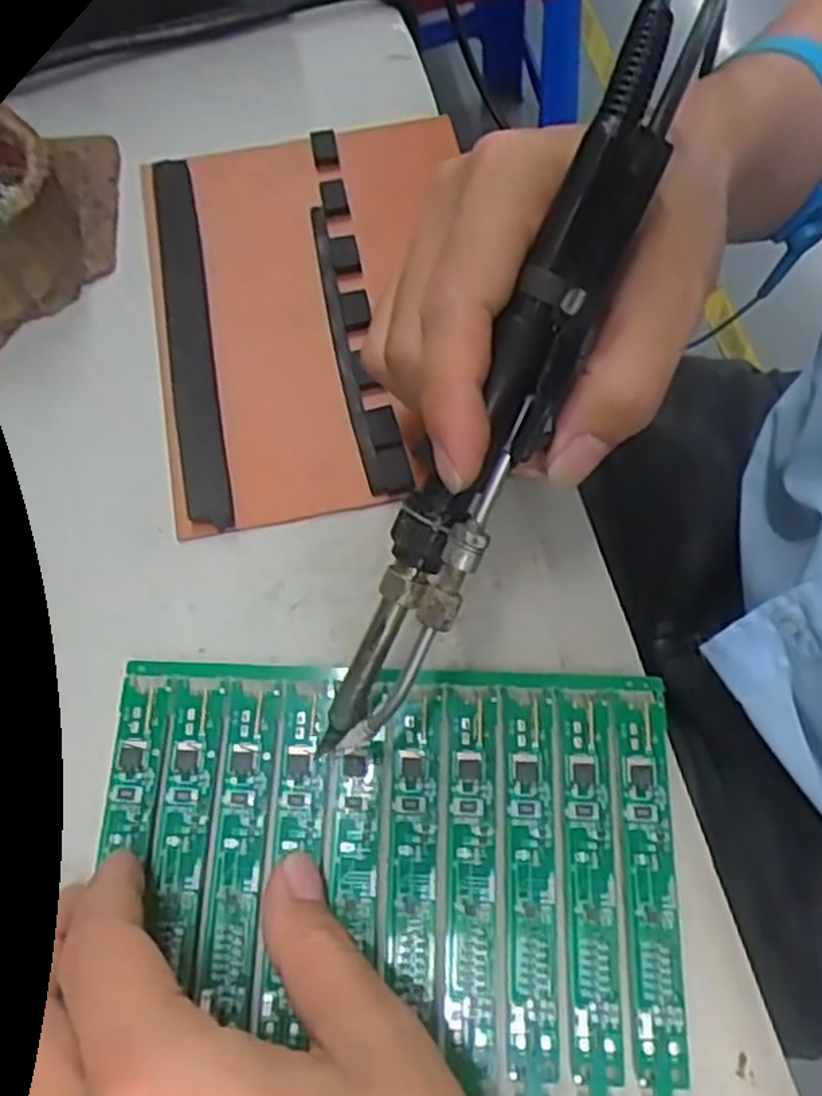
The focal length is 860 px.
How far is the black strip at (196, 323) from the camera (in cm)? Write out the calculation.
Edges: (166, 160), (212, 526)
Actual size ~ 13.7 cm
Apparent size = sqrt((212 - 166)**2 + (526 - 160)**2) = 369 px
Distance = focal length * actual size / apparent size = 860 * 13.7 / 369 = 31.9 cm
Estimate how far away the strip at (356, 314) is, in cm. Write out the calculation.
Edges: (311, 138), (392, 496)
Actual size ~ 13.9 cm
Apparent size = sqrt((392 - 311)**2 + (496 - 138)**2) = 367 px
Distance = focal length * actual size / apparent size = 860 * 13.9 / 367 = 32.6 cm
